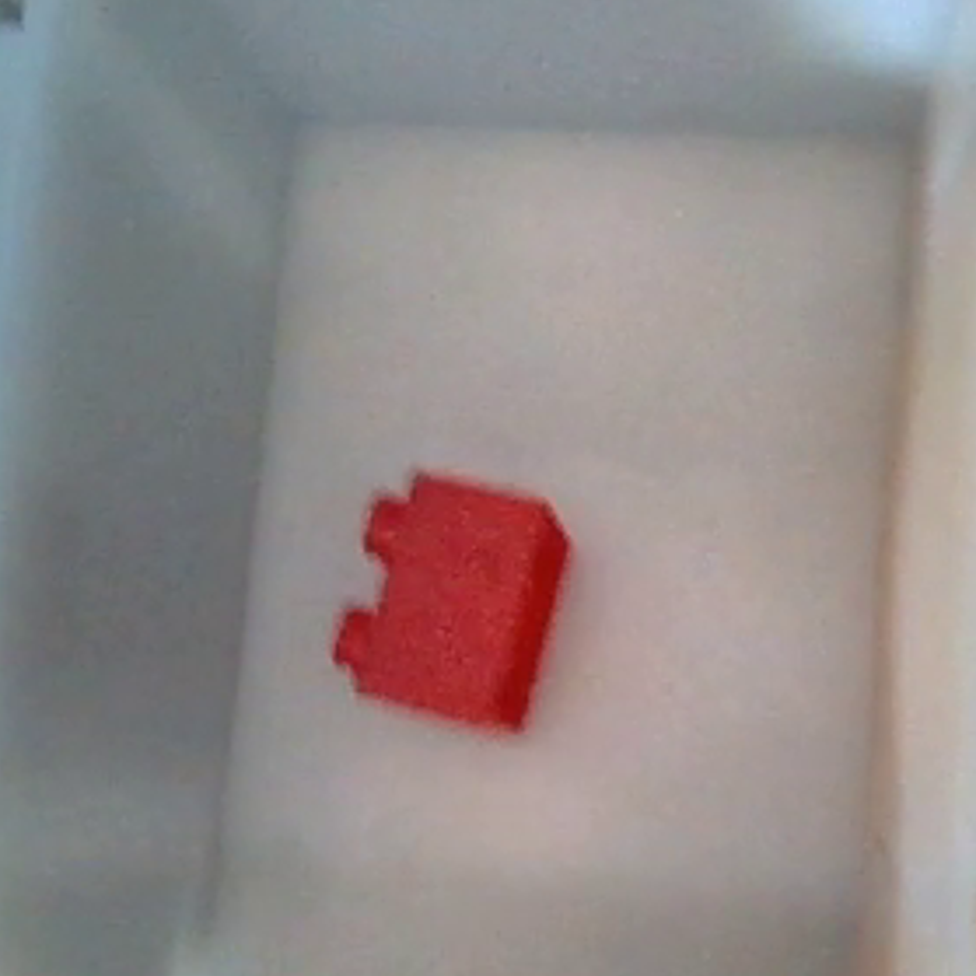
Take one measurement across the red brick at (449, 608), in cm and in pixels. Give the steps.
Real size ≈ 3.1 cm
Edges: (421, 711), (483, 488)
Size in pixels = √((483 − 421)² + (711 − 488)²) = 231 px
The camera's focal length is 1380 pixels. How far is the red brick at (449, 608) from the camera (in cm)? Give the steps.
Distance from the camera = focal length × real size ÷ size in pixels = 1380 × 3.1 ÷ 231 = 18.5 cm
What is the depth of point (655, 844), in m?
0.21
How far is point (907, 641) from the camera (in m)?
0.17
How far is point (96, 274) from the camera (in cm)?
16.0
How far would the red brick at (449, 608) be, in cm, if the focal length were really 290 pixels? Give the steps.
Distance from the camera = focal length × real size ÷ size in pixels = 290 × 3.1 ÷ 231 = 3.9 cm
